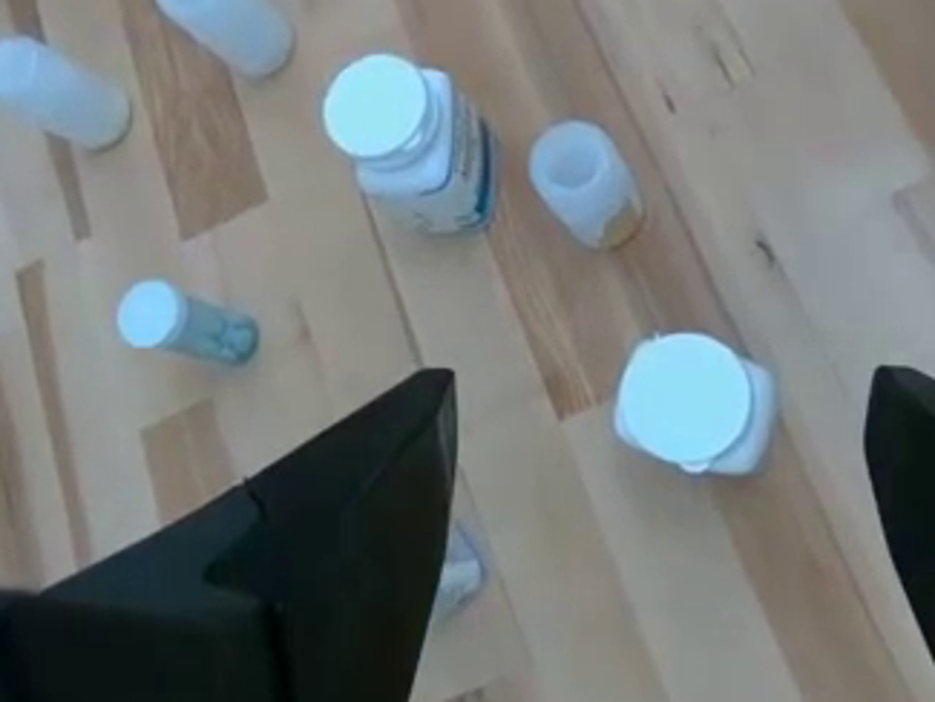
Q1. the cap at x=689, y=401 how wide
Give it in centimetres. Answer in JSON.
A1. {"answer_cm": 4.0}

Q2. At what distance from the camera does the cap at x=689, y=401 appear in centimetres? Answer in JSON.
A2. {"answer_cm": 28.0}

